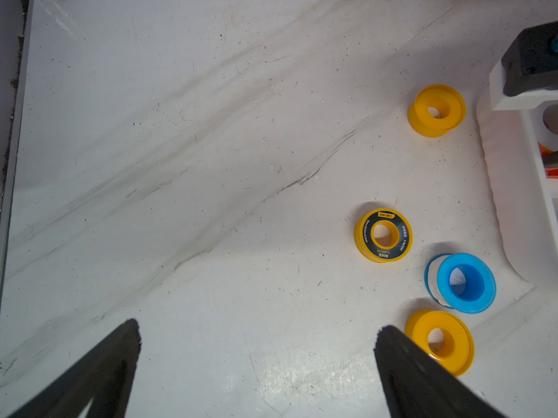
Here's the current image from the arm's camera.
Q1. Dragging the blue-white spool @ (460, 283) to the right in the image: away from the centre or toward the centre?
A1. Away from the centre.

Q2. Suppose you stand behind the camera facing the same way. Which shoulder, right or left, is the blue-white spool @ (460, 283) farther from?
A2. Left.

